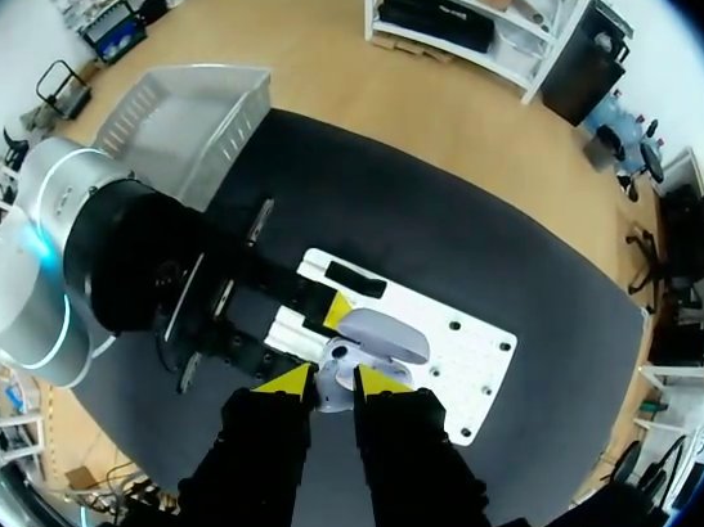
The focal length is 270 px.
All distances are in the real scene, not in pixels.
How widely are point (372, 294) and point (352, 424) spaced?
0.17 m

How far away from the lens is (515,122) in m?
1.26

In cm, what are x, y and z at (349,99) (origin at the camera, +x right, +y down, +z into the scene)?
(-0.9, -88.4, 127.7)

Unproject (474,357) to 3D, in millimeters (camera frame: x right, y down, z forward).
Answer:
(153, 117, 301)

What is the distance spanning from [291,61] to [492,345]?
6.050 feet

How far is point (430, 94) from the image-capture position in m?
1.29

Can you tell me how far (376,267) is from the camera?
0.33m

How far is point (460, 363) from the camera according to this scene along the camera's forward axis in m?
0.30

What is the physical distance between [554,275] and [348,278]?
1.013ft

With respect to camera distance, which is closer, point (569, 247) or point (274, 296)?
point (274, 296)

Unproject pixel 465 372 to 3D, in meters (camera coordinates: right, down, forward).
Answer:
(0.141, 0.134, 0.298)

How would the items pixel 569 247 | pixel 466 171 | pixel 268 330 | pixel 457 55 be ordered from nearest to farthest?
pixel 268 330
pixel 569 247
pixel 466 171
pixel 457 55

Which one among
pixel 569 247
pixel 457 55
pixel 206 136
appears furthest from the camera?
pixel 457 55

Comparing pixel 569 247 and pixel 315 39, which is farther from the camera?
pixel 315 39

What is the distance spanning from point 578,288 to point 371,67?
5.285ft

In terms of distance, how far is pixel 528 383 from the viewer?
29.6 centimetres

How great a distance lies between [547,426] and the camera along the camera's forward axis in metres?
0.28

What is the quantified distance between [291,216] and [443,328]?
0.24 metres

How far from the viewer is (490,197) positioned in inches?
13.86

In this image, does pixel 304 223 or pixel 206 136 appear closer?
pixel 304 223

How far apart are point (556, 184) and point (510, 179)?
353 mm

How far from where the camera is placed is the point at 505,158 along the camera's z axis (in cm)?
120.6

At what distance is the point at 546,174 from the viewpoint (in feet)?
3.91
